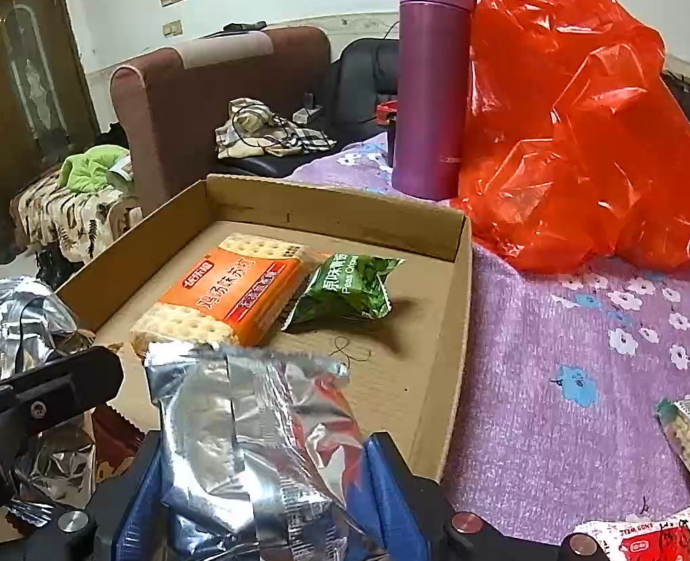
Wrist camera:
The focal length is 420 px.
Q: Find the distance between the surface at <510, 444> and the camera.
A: 16.6 cm
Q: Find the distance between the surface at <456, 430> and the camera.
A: 17.4 cm
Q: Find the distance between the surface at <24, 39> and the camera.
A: 191.5 cm
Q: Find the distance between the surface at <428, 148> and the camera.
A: 34.8 cm
